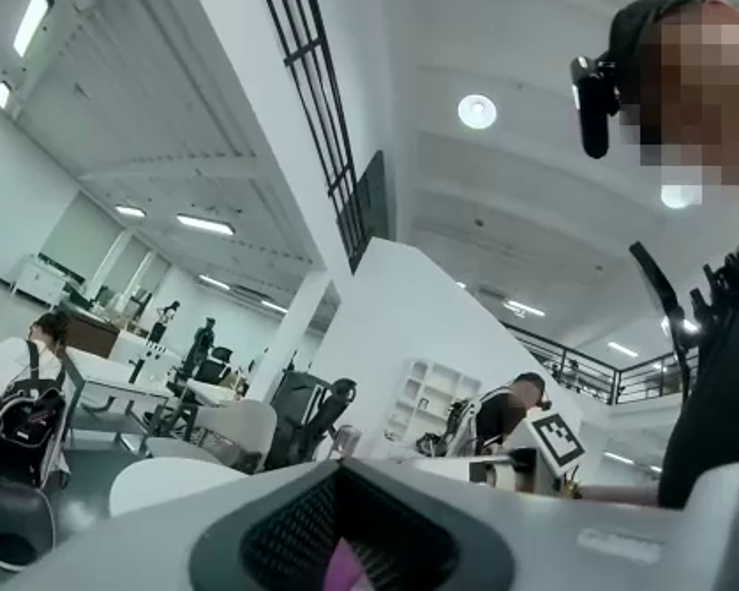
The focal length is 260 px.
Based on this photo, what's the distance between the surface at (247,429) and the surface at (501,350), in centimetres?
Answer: 366.9 centimetres
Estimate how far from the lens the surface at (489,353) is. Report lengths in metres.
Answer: 3.766 metres
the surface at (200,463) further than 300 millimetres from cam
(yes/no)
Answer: yes
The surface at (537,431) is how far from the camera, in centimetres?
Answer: 22.5 centimetres
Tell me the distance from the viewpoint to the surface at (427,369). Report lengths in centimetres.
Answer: 367.9 centimetres
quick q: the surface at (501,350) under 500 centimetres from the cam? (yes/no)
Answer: yes
